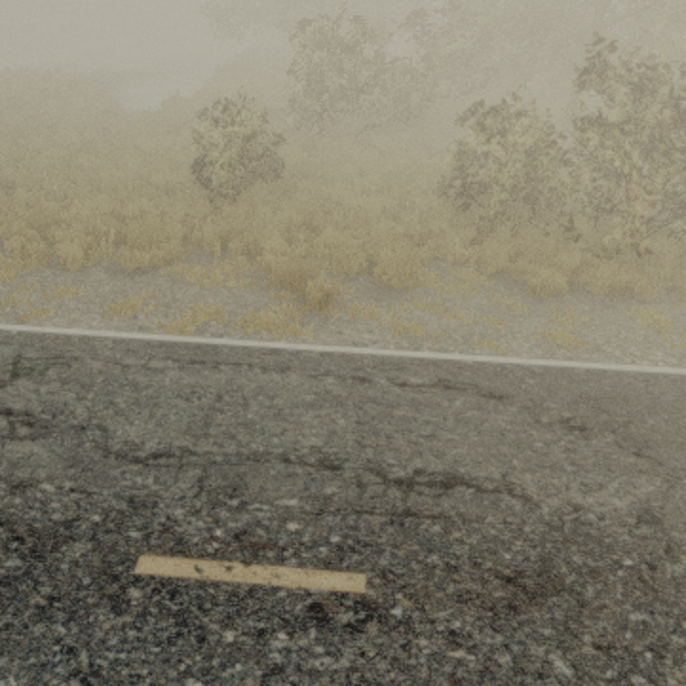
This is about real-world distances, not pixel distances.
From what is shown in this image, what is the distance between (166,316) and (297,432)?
11.3 ft

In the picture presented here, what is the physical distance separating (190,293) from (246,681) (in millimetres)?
6365

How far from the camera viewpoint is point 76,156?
50.5 ft

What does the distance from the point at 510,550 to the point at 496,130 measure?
9304 millimetres

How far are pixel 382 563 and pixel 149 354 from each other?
405 cm

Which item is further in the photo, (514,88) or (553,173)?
(514,88)

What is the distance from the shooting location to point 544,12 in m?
19.9

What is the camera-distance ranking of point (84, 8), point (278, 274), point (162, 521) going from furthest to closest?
point (84, 8), point (278, 274), point (162, 521)

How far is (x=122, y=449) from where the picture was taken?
224 inches

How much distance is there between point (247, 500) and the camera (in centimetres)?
522

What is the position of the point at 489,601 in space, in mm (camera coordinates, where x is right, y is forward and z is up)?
(1067, 4516, -1918)

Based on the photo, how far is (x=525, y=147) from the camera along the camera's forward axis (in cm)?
1168

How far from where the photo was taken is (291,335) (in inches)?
324

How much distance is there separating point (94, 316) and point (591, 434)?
653cm

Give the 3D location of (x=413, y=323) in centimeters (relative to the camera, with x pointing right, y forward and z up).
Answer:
(94, 844, 25)

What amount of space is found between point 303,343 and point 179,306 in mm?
1981

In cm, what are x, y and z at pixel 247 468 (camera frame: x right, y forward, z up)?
(-90, 558, -117)

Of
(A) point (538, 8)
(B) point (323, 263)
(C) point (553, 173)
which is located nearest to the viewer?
(B) point (323, 263)

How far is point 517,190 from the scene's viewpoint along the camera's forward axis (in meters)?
11.4

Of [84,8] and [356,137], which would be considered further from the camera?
[84,8]

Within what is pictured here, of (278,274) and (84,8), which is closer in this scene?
(278,274)

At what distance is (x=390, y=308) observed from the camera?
360 inches

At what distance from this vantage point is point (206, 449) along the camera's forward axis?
577 cm
